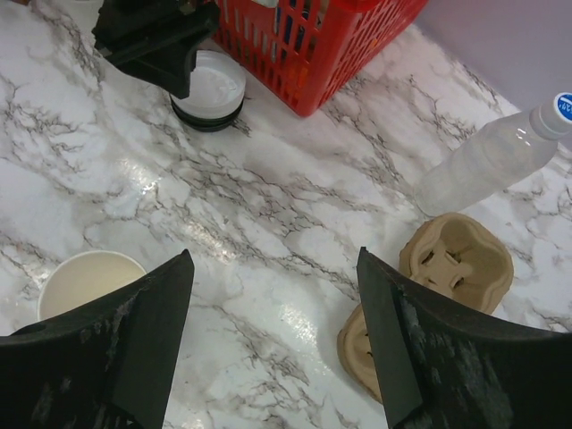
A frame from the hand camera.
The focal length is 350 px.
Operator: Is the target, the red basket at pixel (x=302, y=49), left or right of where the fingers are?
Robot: Should be right.
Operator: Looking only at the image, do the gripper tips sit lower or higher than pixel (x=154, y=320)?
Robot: In the image, the gripper tips appear higher than pixel (x=154, y=320).
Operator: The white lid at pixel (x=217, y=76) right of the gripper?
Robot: No.
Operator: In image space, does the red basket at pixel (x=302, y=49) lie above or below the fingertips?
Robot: In the picture, the red basket at pixel (x=302, y=49) is above the fingertips.
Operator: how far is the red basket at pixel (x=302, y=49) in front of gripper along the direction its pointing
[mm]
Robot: Approx. 272 mm.
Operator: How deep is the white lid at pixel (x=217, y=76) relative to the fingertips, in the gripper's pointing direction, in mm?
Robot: The white lid at pixel (x=217, y=76): 335 mm.
